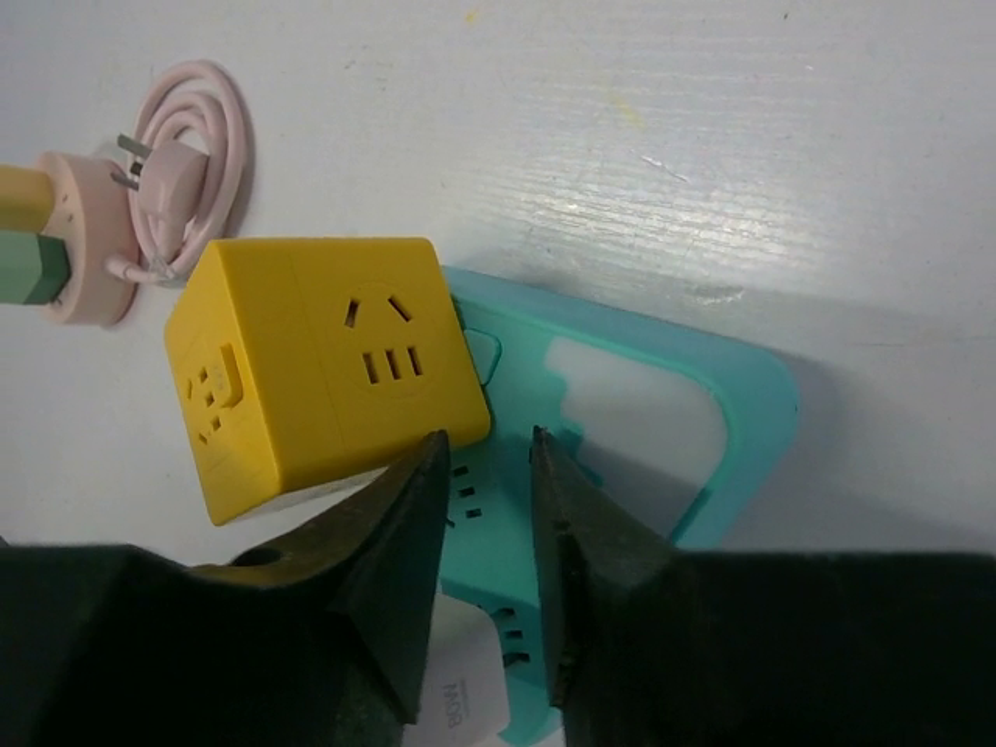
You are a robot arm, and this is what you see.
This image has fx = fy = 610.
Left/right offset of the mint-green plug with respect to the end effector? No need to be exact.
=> Left: 25 centimetres.
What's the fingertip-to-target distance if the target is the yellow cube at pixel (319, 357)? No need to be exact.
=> 4 centimetres.
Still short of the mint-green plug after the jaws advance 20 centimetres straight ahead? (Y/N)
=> N.
